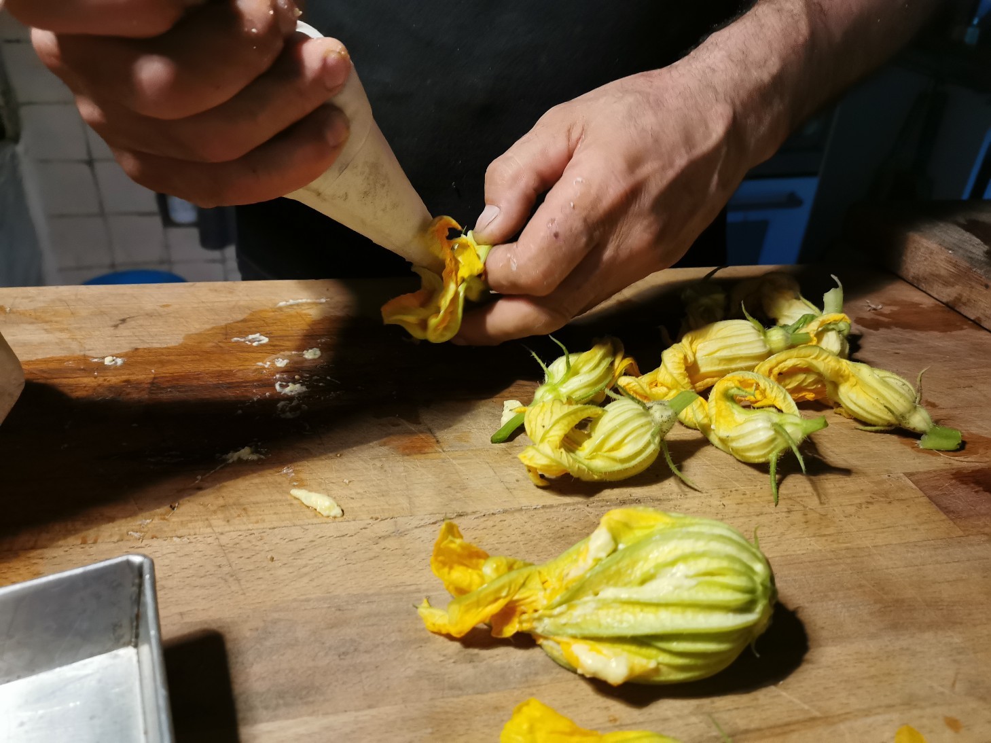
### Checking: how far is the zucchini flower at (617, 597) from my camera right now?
Estimated at 37.0 centimeters.

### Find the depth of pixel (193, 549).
Depth: 41.1 centimeters.

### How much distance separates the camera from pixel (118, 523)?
Close to 42.1 centimeters.

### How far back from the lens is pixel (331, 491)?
Roughly 44.3 centimeters.

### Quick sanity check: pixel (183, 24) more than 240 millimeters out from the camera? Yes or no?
Yes.

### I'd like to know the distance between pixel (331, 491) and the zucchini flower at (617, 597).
About 14.1 centimeters.

